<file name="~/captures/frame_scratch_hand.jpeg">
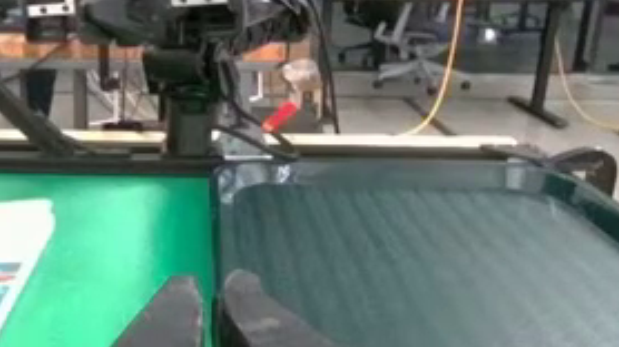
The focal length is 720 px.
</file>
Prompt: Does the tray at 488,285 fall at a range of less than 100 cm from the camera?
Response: yep

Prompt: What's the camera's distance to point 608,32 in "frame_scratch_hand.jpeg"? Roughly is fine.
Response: 529 cm

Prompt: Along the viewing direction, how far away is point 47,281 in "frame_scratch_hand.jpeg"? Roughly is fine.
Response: 50 cm

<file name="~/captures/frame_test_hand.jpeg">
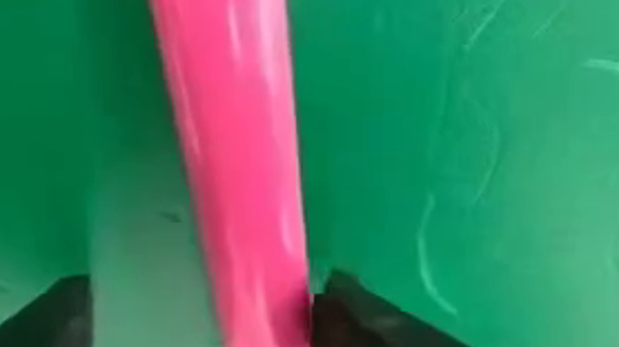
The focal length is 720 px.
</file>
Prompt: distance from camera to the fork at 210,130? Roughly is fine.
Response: 9 cm

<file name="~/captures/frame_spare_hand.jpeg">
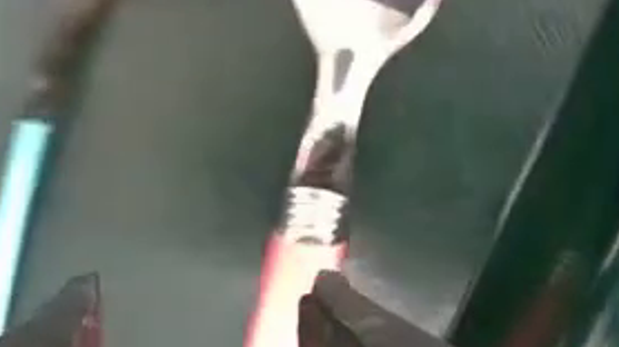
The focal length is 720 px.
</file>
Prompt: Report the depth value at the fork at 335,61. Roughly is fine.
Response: 14 cm

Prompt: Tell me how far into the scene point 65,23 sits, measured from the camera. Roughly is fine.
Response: 15 cm

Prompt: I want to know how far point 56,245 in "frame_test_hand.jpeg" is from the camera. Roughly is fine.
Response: 10 cm

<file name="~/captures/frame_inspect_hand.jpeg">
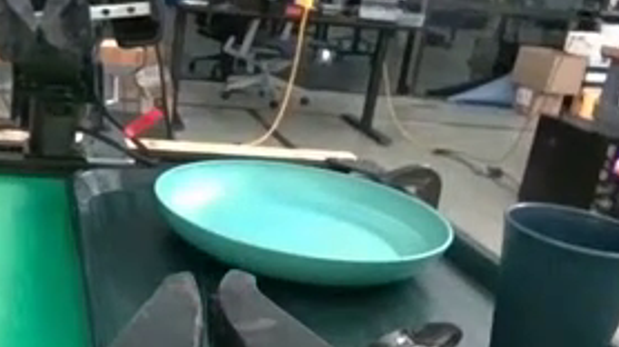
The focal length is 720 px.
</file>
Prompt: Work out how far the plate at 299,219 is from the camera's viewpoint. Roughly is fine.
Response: 70 cm

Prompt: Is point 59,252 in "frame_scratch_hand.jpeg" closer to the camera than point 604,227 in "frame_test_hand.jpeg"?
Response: nope

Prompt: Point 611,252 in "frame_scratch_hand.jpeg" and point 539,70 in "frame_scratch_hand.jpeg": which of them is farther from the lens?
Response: point 539,70 in "frame_scratch_hand.jpeg"

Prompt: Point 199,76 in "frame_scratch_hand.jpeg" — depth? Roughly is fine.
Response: 72 cm

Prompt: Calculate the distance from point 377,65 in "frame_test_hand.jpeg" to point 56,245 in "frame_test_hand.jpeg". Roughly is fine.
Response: 5 cm

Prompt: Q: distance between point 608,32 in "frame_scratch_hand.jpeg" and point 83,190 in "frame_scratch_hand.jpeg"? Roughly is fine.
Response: 516 cm

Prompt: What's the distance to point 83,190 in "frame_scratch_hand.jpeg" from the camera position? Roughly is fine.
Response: 69 cm

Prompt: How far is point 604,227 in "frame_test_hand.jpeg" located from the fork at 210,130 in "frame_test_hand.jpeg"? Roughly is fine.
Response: 7 cm

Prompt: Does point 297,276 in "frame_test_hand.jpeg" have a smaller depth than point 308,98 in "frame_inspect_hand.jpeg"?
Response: yep

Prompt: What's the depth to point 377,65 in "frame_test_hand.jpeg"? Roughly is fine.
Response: 11 cm

